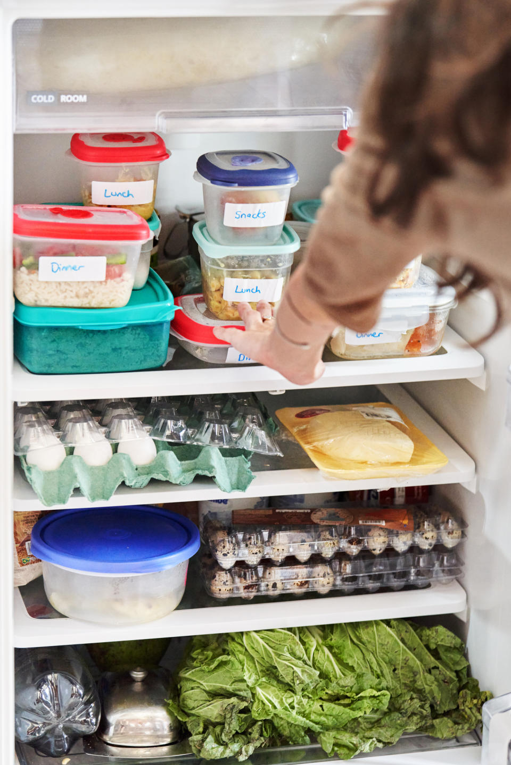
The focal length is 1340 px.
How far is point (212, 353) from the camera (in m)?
1.466
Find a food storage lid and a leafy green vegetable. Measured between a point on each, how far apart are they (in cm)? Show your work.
Food storage lid: pixel (116, 538), depth ≈ 152.4 cm
Leafy green vegetable: pixel (324, 688), depth ≈ 153.3 cm
Offset in the image plane ≈ 29.3 cm
Depth offset = 153.3 − 152.4 = 0.9 cm
Straight-line distance = √(offset in the image plane² + depth offset²) = √(29.3² + 0.9²) = 29.3 cm
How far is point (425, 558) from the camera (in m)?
1.583
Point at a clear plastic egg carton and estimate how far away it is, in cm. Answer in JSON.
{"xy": [329, 535], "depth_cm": 155.8}
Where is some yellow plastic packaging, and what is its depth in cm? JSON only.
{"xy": [363, 442], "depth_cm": 151.3}
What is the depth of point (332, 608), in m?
1.560
